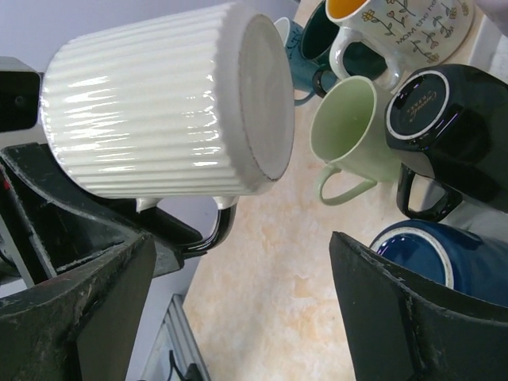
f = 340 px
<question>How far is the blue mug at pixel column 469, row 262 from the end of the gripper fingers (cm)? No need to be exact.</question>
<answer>14</answer>
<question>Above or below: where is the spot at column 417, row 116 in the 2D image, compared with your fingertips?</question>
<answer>Above.</answer>
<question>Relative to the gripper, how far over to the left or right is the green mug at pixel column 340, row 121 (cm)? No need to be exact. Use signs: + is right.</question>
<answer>+10</answer>
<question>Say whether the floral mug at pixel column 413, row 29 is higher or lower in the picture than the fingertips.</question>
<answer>Higher.</answer>
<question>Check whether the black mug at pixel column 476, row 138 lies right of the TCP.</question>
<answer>Yes.</answer>
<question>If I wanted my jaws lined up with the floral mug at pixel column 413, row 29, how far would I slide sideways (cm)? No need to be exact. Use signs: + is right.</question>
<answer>+15</answer>
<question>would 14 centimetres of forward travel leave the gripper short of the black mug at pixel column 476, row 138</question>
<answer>No.</answer>
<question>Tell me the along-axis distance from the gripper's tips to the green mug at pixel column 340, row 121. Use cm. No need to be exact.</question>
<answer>22</answer>
